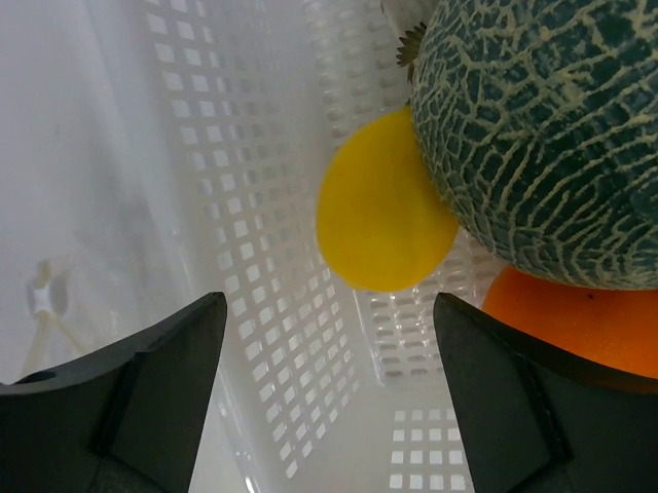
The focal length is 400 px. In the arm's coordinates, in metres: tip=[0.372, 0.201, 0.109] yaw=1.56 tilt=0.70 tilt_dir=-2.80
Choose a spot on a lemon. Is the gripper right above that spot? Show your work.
Lemon: at (387, 230)
Going straight down, the gripper lands at: (353, 274)
Gap right in the image: about 0.017 m
Gap up in the image: about 0.022 m
Image right, in the arm's axes = (cos(yaw), sin(yaw)) = (cos(1.56), sin(1.56)) = (0.011, 1.000)
Image up, in the arm's axes = (-sin(yaw), cos(yaw)) = (-1.000, 0.011)
Move = gap right * image right + gap up * image up = 0.017 * (0.011, 1.000) + 0.022 * (-1.000, 0.011) = (-0.022, 0.017) m
New position = tip + move = (0.372, 0.201) + (-0.022, 0.017) = (0.350, 0.218) m
Distance to move = sqrt((-0.022)^2 + 0.017^2) = 0.028 m
Lined up (within 0.02 m)? 0.028 >= 0.02, so no
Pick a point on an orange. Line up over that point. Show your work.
Orange: at (609, 328)
Going straight down, the gripper lands at: (353, 274)
Gap right in the image: about 0.101 m
Gap up in the image: about -0.010 m
Image right, in the arm's axes = (cos(yaw), sin(yaw)) = (cos(1.56), sin(1.56)) = (0.011, 1.000)
Image up, in the arm's axes = (-sin(yaw), cos(yaw)) = (-1.000, 0.011)
Move = gap right * image right + gap up * image up = 0.101 * (0.011, 1.000) + (-0.010) * (-1.000, 0.011) = (0.011, 0.101) m
New position = tip + move = (0.372, 0.201) + (0.011, 0.101) = (0.383, 0.302) m
Distance to move = sqrt(0.011^2 + 0.101^2) = 0.102 m
Already lined up (within 0.02 m)? 0.102 >= 0.02, so no
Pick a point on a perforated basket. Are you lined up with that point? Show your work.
Perforated basket: at (177, 127)
Going straight down, the gripper lands at: (353, 274)
Gap right in the image: about -0.061 m
Gap up in the image: about 0.064 m
Image right, in the arm's axes = (cos(yaw), sin(yaw)) = (cos(1.56), sin(1.56)) = (0.011, 1.000)
Image up, in the arm's axes = (-sin(yaw), cos(yaw)) = (-1.000, 0.011)
Move = gap right * image right + gap up * image up = -0.061 * (0.011, 1.000) + 0.064 * (-1.000, 0.011) = (-0.065, -0.060) m
New position = tip + move = (0.372, 0.201) + (-0.065, -0.060) = (0.307, 0.141) m
Distance to move = sqrt((-0.065)^2 + (-0.060)^2) = 0.088 m
Lined up (within 0.02 m)? 0.088 >= 0.02, so no
